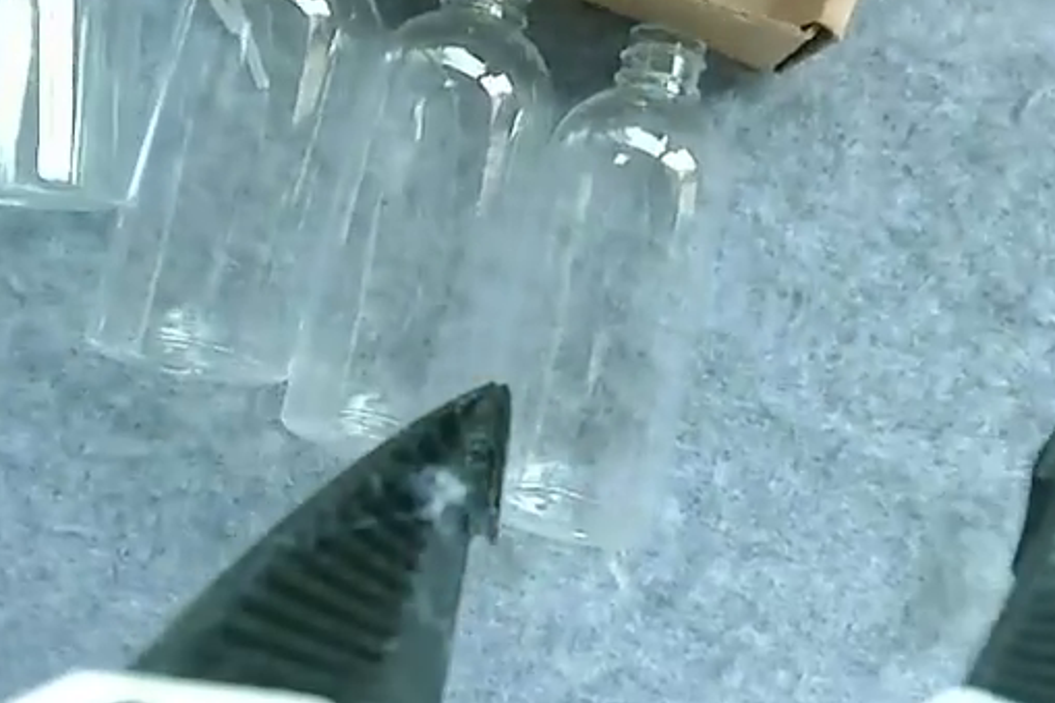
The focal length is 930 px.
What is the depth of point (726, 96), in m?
0.23
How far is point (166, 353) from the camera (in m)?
0.22
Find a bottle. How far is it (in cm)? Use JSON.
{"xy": [251, 139], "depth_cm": 22.2}
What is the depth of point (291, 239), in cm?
22.1
